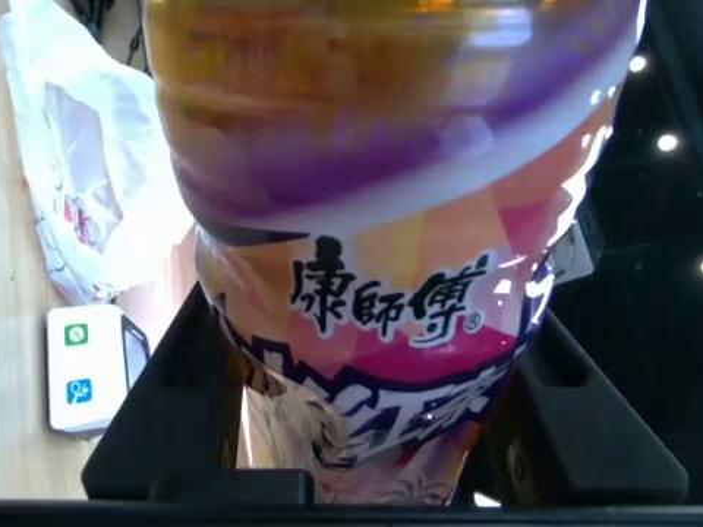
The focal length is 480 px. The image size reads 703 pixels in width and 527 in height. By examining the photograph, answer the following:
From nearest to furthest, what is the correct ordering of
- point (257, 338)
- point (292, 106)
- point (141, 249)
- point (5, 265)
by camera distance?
1. point (292, 106)
2. point (257, 338)
3. point (5, 265)
4. point (141, 249)

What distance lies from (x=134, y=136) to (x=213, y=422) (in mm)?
633

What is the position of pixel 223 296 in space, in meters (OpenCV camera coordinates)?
(-0.021, 0.005, 0.077)

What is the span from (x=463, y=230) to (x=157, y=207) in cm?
61.9

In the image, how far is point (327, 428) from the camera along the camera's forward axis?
0.08 m

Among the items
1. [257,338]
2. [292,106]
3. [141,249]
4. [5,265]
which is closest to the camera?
[292,106]

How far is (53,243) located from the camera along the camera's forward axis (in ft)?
1.26

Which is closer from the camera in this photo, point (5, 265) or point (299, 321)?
point (299, 321)

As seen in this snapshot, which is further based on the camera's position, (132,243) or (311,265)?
(132,243)

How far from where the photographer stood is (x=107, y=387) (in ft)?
1.19

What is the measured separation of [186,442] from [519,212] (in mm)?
58

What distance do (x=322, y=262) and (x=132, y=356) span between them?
0.40m

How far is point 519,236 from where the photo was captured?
0.07 metres

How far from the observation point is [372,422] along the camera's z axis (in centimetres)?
8.1

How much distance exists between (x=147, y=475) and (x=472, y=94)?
0.07m

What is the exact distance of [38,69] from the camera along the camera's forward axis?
374 mm

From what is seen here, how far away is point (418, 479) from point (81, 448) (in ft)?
1.40

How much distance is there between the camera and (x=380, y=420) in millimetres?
81

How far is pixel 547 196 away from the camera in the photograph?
66 mm

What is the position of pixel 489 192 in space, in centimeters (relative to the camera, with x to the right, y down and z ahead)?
(1.8, -0.9, 6.3)

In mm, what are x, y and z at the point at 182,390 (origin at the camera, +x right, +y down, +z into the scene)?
(-29, 22, 80)

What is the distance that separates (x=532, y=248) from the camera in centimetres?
7.0
